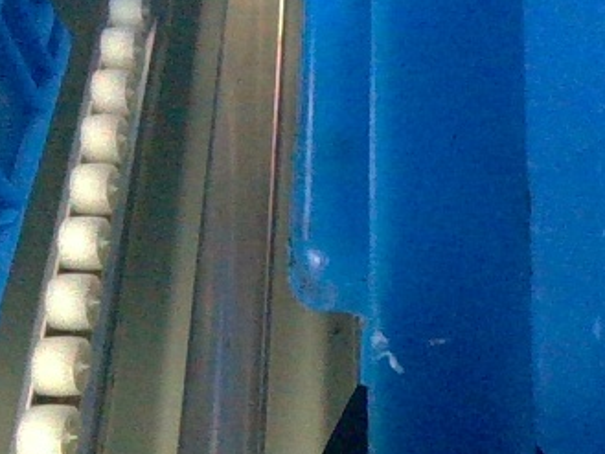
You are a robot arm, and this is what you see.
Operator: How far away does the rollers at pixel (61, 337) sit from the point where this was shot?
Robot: Approximately 16.1in
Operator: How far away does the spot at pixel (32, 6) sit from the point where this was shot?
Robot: Approximately 17.9in
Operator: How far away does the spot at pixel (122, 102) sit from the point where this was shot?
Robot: Approximately 19.0in
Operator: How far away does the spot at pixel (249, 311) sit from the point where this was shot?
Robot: Approximately 13.9in
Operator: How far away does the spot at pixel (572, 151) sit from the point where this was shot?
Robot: Approximately 9.2in
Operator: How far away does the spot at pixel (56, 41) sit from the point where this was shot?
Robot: Approximately 19.2in
